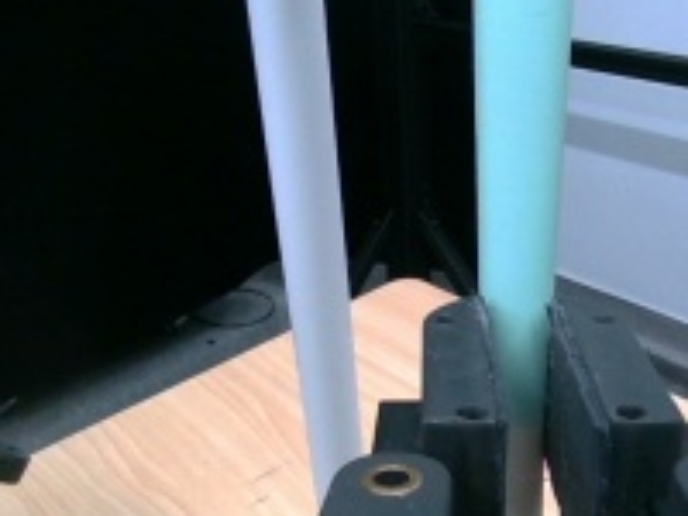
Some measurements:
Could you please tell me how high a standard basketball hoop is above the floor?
10 feet (about 3.05 m)
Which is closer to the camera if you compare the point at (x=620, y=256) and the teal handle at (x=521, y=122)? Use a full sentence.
For the point at (x=620, y=256) versus the teal handle at (x=521, y=122), closer to the camera is the teal handle at (x=521, y=122).
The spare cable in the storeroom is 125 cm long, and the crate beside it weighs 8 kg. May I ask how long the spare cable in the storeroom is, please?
125 cm
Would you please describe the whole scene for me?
A dark gripper at the lower right holds a pale teal rod upright between its jaws, and a white rod stands to its left. Behind them is a table with a light wood-grain top. The background has a large black area on the left, a grey floor and a pale wall on the right.
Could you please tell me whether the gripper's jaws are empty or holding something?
Holding something
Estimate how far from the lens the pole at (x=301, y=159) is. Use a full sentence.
From the viewpoint of this photo, the pole at (x=301, y=159) is 0.20 m away.
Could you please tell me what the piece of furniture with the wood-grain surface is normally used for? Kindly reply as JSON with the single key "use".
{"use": "supporting objects on a flat surface for work or other activities"}
